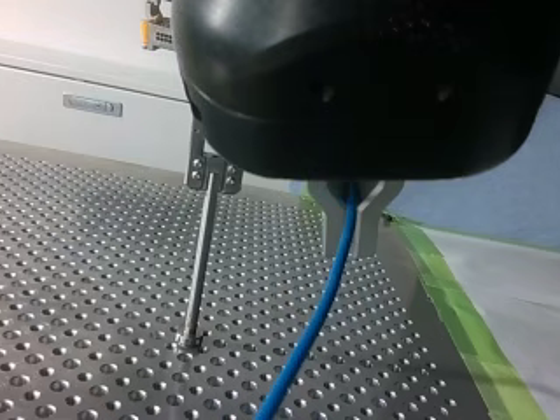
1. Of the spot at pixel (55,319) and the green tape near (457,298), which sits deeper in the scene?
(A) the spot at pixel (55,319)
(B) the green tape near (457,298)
(B) the green tape near (457,298)
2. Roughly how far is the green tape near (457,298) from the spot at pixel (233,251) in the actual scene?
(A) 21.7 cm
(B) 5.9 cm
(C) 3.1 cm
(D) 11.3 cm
(A) 21.7 cm
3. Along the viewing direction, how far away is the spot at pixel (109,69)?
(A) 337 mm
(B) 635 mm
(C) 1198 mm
(C) 1198 mm
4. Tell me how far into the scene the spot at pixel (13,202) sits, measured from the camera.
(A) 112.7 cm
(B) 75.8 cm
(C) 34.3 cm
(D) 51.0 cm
(D) 51.0 cm
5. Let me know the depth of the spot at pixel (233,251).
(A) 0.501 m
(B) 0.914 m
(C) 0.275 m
(A) 0.501 m
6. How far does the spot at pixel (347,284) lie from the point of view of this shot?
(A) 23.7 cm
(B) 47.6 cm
(B) 47.6 cm
